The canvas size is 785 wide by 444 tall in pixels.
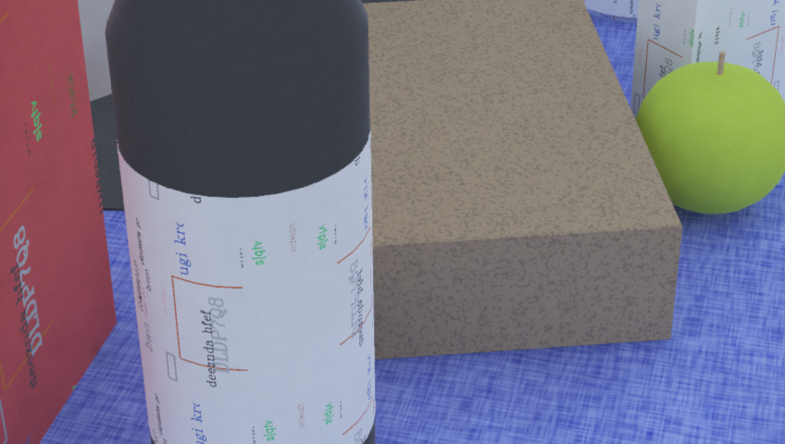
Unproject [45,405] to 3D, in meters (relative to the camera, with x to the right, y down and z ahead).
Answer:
(-0.127, 0.067, 0.622)

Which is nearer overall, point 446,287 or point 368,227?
point 368,227

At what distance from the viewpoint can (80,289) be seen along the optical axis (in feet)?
2.099

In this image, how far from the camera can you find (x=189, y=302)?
507 millimetres

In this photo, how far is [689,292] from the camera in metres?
0.697

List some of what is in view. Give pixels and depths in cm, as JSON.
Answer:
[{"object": "box", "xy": [509, 184], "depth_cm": 66.3}]

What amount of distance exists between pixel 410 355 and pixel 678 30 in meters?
0.207

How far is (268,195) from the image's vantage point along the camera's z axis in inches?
19.03

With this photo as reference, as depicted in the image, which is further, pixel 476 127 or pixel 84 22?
pixel 84 22

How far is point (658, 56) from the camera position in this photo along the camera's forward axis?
77.4 centimetres

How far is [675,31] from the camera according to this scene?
76.0 cm

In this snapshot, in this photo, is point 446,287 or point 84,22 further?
point 84,22

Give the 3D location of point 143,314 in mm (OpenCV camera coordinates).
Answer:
(-77, 29, 528)

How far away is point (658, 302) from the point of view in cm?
65.7

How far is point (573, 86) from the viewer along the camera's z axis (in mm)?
727

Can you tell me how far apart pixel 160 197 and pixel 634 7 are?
1.488 ft

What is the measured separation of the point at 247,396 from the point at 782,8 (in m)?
0.375

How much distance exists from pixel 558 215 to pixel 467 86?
10.5 cm
